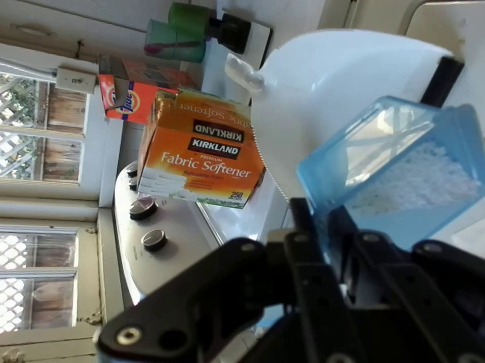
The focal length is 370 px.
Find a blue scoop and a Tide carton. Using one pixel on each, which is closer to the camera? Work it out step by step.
Blue scoop: pixel (407, 227), depth ≈ 16.6 cm
Tide carton: pixel (137, 94), depth ≈ 84.5 cm
Depths: 16.6 < 84.5
Closer: blue scoop
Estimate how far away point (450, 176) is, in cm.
15.3
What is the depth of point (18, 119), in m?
1.572
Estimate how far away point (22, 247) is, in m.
1.275
